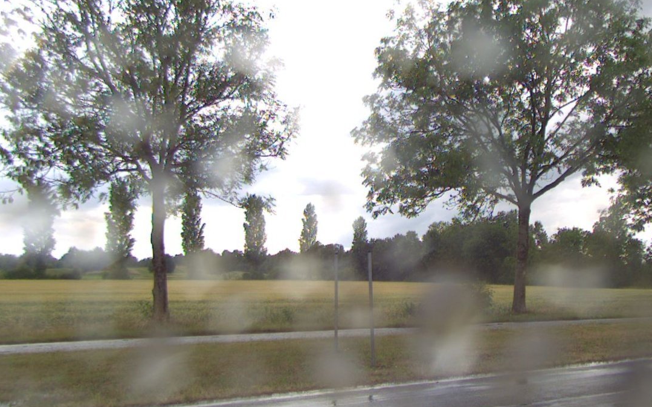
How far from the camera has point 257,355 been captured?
10590 mm

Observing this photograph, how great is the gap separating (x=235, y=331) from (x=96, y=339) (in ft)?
11.0

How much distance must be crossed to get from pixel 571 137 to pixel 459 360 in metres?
16.9

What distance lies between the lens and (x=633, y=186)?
2775 cm

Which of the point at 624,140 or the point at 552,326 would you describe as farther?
the point at 624,140

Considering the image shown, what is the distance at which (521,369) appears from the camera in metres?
9.19

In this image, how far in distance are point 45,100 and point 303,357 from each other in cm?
731

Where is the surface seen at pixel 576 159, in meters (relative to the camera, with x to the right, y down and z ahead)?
(9.24, -1.58, 21.68)

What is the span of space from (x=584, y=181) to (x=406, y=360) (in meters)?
11.0

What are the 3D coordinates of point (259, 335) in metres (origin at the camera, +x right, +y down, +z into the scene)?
(-1.47, 2.84, 13.18)

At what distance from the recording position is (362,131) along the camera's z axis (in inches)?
957

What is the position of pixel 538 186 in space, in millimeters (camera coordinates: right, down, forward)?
(8110, -604, 22445)

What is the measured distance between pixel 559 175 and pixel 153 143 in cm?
1433

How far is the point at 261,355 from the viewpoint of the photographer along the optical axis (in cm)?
1065

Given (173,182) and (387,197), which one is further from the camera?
(387,197)

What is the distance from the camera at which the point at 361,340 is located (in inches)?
493

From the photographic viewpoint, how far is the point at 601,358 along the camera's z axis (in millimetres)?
10183

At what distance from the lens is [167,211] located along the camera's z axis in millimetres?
19104

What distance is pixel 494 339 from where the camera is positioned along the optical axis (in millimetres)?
13302

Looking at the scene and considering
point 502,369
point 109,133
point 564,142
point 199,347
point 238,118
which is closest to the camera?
point 502,369

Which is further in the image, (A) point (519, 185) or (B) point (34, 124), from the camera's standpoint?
(A) point (519, 185)

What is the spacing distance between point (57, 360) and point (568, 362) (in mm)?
8501

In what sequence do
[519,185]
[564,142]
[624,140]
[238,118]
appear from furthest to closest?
[519,185], [564,142], [624,140], [238,118]
